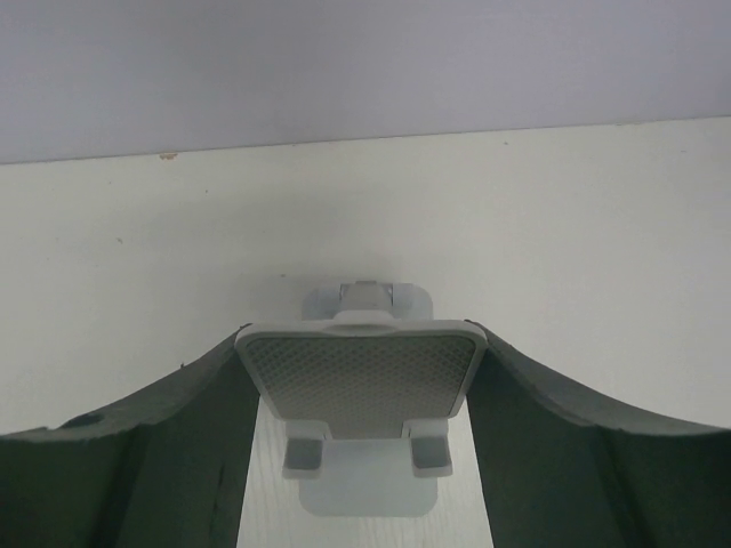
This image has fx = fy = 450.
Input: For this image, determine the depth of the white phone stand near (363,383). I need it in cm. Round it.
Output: Roughly 13cm
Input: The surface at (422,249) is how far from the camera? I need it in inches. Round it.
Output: Roughly 11in
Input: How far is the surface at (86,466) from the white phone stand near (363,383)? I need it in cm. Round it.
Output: Roughly 8cm
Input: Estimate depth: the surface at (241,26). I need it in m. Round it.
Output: Roughly 0.18m
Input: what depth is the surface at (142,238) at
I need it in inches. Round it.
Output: Roughly 10in
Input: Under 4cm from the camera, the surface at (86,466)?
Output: No
